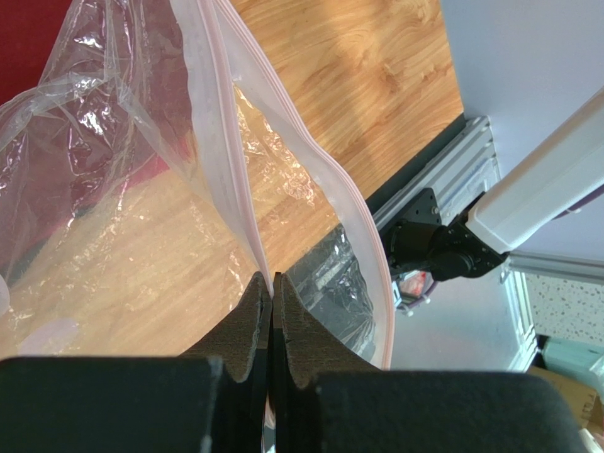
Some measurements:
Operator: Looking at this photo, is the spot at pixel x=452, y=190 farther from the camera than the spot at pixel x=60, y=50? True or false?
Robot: true
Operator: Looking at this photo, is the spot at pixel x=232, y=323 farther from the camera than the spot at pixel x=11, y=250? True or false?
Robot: false
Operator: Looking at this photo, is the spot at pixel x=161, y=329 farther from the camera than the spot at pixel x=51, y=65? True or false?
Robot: true
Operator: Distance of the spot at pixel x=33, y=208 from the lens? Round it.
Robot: Its depth is about 0.26 m.
